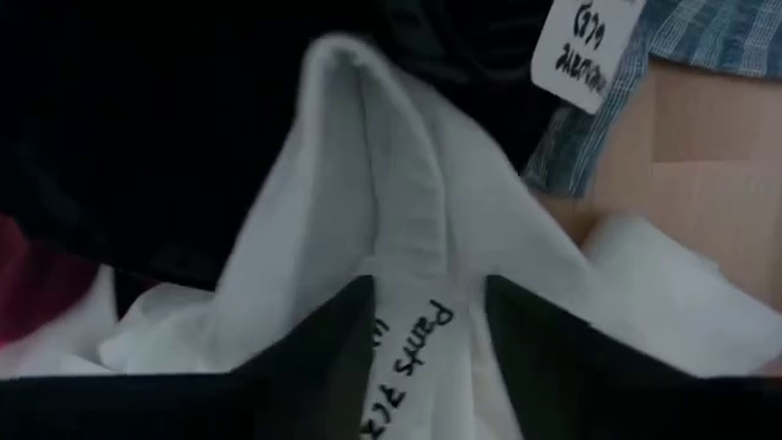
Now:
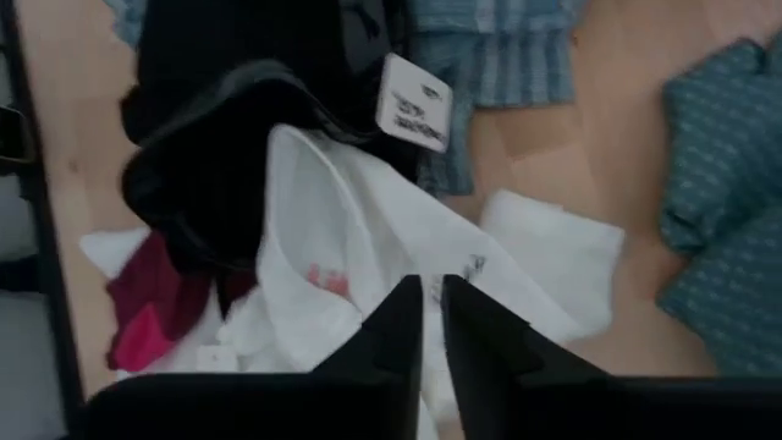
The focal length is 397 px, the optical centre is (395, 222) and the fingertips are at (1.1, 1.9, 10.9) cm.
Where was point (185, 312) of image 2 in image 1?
[46, 291]
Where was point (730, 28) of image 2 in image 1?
out of view
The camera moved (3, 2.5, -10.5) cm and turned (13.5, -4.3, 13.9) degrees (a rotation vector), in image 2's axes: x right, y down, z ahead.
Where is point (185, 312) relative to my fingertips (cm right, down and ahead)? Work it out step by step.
Same point in image 1: (46, 291)
Lens distortion: small
Corrected for the turn = (46, 291) rotated by (-13.5, 4.3, -13.9) degrees = (104, 469)
Disparity in y = 469 - 312 = 157 px
Pixels from centre = 469 - 222 = 247 px
Depth = (focal length · move down - pixels from centre · move ahead) / disparity = (397 · 2.5 - 247 · (-10.5)) / 157 = (992.5 - (-2593.5)) / 157 = 3586 / 157 = 22.8 cm
Right of the camera = (x - centre x) · depth / focal length = (185 - 395) · 22.8 / 397 = -12.1 cm
Down from the camera = (y - centre y) · depth / focal length = (312 - 222) · 22.8 / 397 = 5.2 cm
Offset = (right, down, depth) - fingertips = (-12.1, 5.2, 22.8) - (1.1, 1.9, 10.9) = (-13.2, 3.3, 11.9) cm
Between the fingers? no
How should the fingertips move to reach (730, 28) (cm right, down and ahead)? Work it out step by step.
Same point in image 1: out of view, so can't triangulate
Depth by eye ≈ 22.8 cm
Right of the camera ≈ 19.5 cm
Down from the camera ≈ -11.3 cm
Offset = (right, down, depth) - fingertips = (19.5, -11.3, 22.8) - (1.1, 1.9, 10.9) = (18.4, -13.2, 11.9) cm
Between the fingers? no
